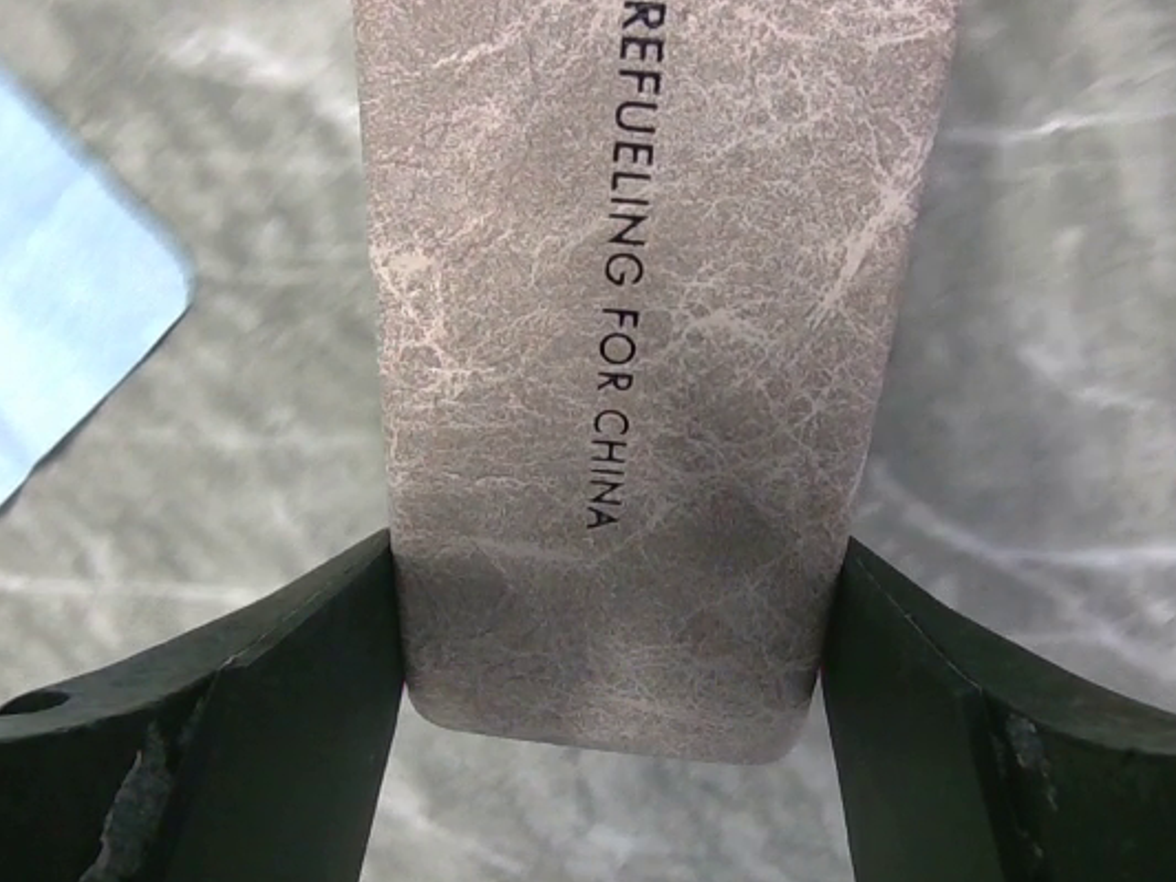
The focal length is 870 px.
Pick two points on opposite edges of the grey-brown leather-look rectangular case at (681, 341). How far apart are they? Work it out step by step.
Actual span ≈ 6.3 cm
Endpoints: (382, 341), (888, 341)
Span in the image = 888 − 382 = 506 px
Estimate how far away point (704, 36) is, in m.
0.09
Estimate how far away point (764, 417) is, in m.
0.11
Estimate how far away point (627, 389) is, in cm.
11.1
